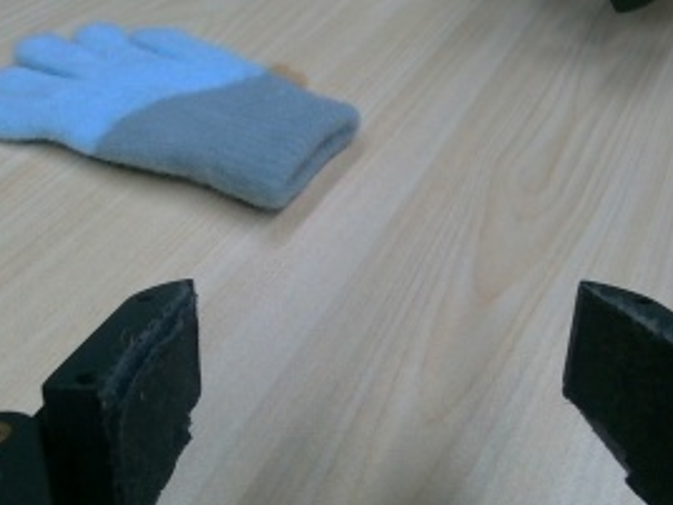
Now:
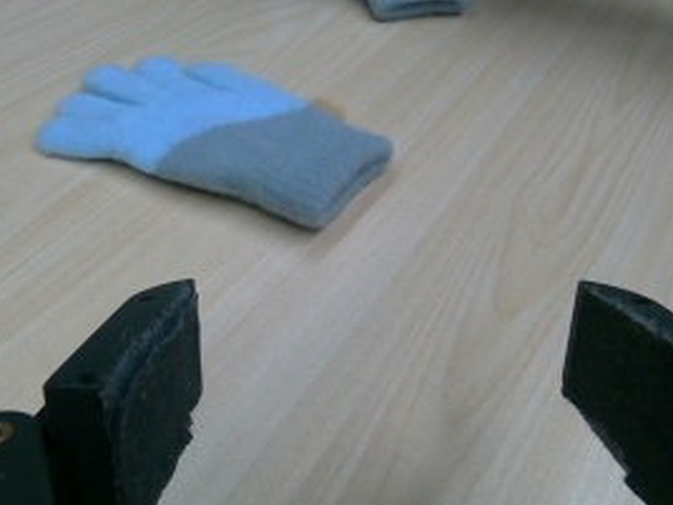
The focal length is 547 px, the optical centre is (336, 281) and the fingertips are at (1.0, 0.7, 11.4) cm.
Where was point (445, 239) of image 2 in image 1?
[418, 216]
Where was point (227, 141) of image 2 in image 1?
[174, 116]
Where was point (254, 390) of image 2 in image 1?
[210, 394]
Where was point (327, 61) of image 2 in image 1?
[288, 23]
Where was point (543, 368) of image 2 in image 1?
[528, 356]
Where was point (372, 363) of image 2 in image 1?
[340, 358]
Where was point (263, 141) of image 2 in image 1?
[215, 114]
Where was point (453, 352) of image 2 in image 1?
[429, 343]
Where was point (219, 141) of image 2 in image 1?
[166, 116]
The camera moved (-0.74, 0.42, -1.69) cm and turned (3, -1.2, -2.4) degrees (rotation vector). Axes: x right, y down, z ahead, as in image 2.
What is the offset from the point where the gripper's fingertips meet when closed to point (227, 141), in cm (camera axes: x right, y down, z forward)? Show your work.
In image 1: (174, 116)
Lens distortion: small
With the camera's turn undone = (174, 116) rotated by (-3, 1.2, 2.4) degrees = (195, 141)
Disparity in x = 195 - 227 = -32 px
Pixels from centre = 195 - 336 = -141 px
Depth = (focal length × move right - pixels from centre × move ahead) / disparity = (547 × (-0.74) - (-141) × (-1.69)) / (-32) = (-404.78 - 238.29) / (-32) = -643.07 / (-32) = 20.1 cm
Right of the camera = (x - centre x) × depth / focal length = (227 - 336) × 20.1 / 547 = -4.0 cm
Down from the camera = (y - centre y) × depth / focal length = (141 - 281) × 20.1 / 547 = -5.1 cm
Offset = (right, down, depth) - fingertips = (-4.0, -5.1, 20.1) - (1.0, 0.7, 11.4) = (-5.0, -5.8, 8.7) cm
Is that point where the fingertips would close? no
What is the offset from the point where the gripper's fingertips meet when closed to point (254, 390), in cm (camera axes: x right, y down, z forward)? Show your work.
In image 1: (210, 394)
Lens distortion: small
With the camera's turn undone = (210, 394) rotated by (-3, 1.2, 2.4) degrees = (215, 418)
Disparity in x = 215 - 254 = -39 px
Pixels from centre = 215 - 336 = -121 px
Depth = (focal length × move right - pixels from centre × move ahead) / disparity = (547 × (-0.74) - (-121) × (-1.69)) / (-39) = (-404.78 - 204.49) / (-39) = -609.27 / (-39) = 15.6 cm
Right of the camera = (x - centre x) × depth / focal length = (254 - 336) × 15.6 / 547 = -2.3 cm
Down from the camera = (y - centre y) × depth / focal length = (390 - 281) × 15.6 / 547 = 3.1 cm
Offset = (right, down, depth) - fingertips = (-2.3, 3.1, 15.6) - (1.0, 0.7, 11.4) = (-3.3, 2.4, 4.2) cm
Is that point where the fingertips would close? no
